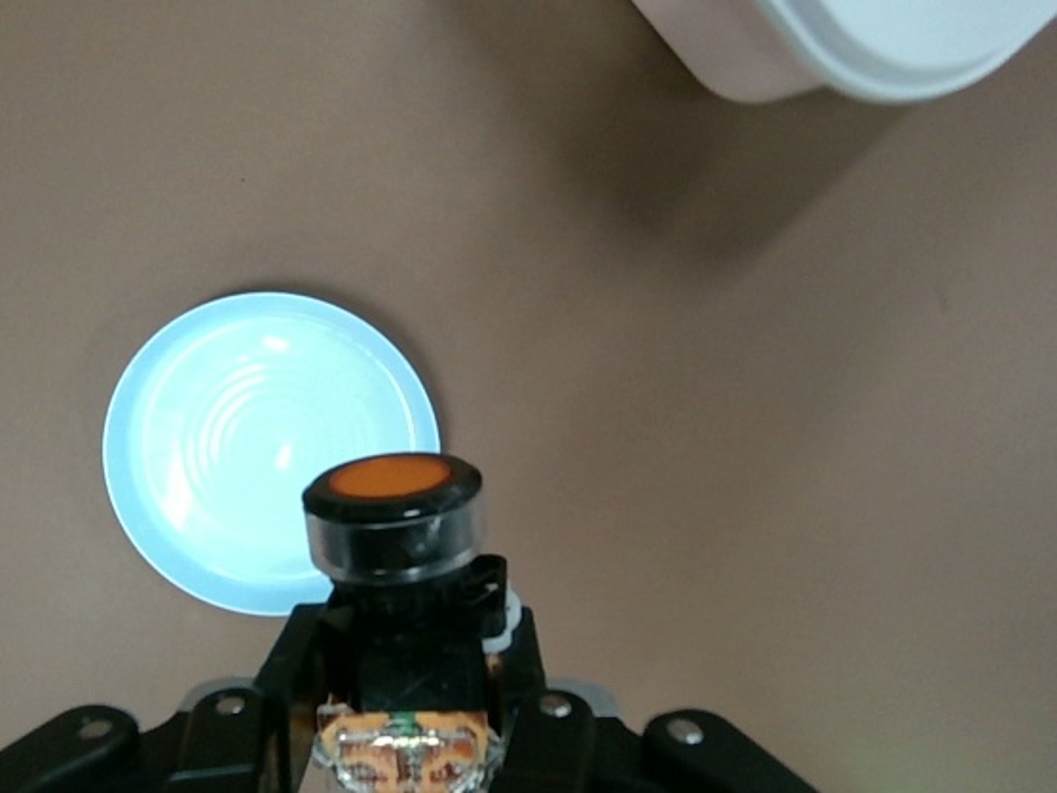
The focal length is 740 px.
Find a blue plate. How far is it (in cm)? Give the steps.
Position in the image: (257, 391)
Edge pixels: (159, 569), (352, 316)
Apparent size = √((352 - 159)² + (569 - 316)²) = 318 px
Actual size ≈ 18.1 cm
Distance = focal length · actual size / apparent size = 740 · 18.1 / 318 = 42.1 cm
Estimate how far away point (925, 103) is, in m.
0.43
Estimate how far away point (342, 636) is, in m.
0.14
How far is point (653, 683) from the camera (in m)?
0.48
